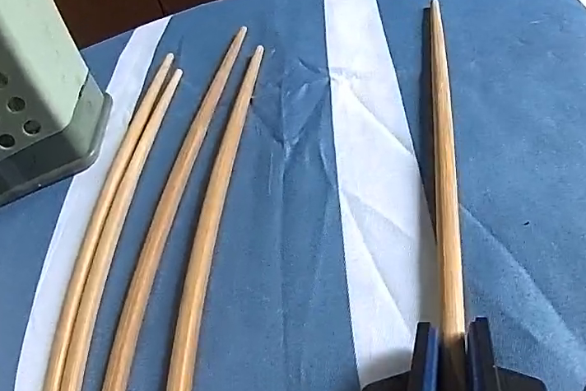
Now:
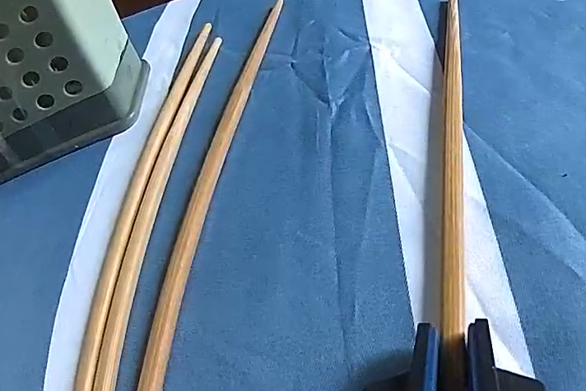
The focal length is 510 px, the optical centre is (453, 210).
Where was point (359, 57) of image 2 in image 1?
[317, 91]
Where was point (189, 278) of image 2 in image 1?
[141, 332]
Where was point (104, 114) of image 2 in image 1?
[64, 153]
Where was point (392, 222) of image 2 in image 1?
[341, 278]
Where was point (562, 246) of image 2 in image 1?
[520, 305]
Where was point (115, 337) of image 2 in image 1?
[72, 390]
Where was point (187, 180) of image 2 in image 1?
[142, 226]
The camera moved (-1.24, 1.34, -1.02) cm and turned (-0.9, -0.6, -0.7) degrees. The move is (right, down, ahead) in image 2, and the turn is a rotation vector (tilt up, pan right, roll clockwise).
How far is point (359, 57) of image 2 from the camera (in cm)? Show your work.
Match in image 1: (317, 91)
Lens distortion: too large to triangulate
Depth ~ 21.3 cm
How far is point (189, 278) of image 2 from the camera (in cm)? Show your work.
Match in image 1: (141, 332)
Lens distortion: too large to triangulate
Depth ~ 14.7 cm
